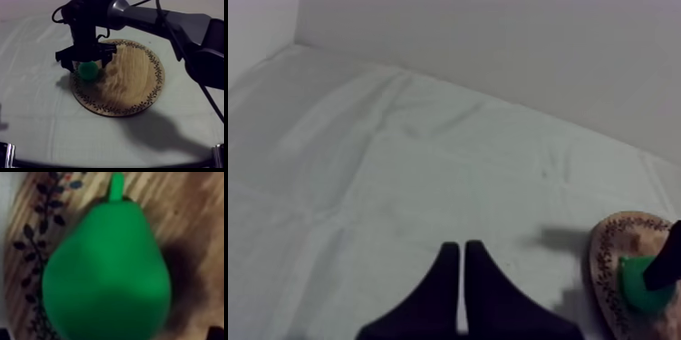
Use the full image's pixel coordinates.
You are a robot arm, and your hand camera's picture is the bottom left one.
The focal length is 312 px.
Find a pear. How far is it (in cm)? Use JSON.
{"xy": [107, 284], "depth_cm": 13.2}
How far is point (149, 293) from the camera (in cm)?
13.8
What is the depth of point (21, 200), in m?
0.167
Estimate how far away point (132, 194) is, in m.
0.172
